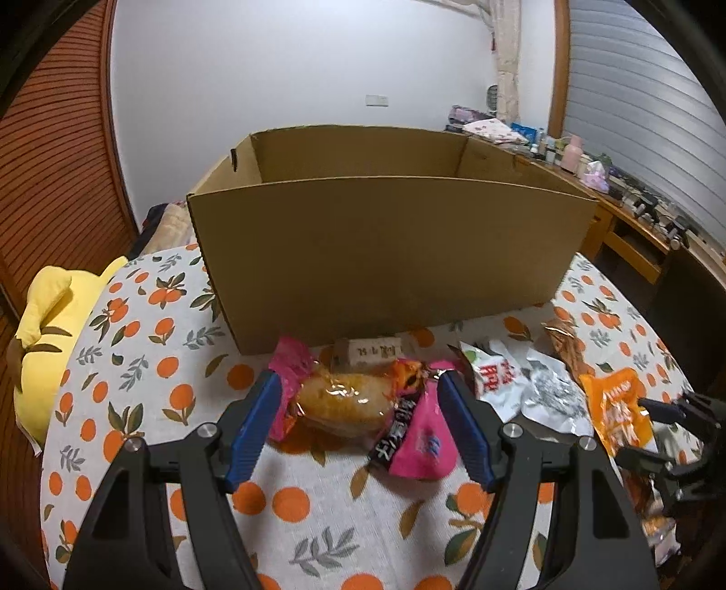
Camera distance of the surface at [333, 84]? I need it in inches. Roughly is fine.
59
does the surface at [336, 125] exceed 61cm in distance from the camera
no
